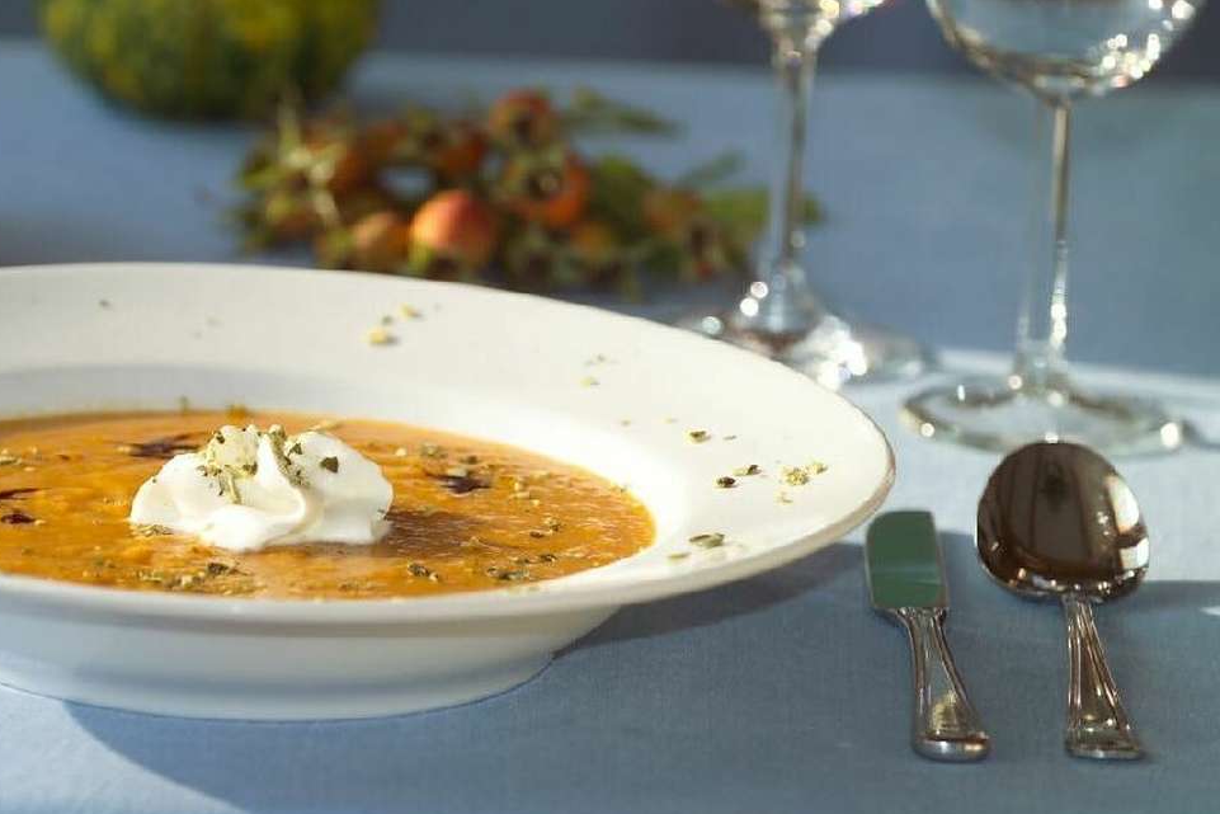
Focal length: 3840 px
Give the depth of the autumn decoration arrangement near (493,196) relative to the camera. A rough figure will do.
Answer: about 117 centimetres
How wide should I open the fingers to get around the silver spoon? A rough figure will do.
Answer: about 4 centimetres
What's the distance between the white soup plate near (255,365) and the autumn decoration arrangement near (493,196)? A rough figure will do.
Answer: about 22 centimetres
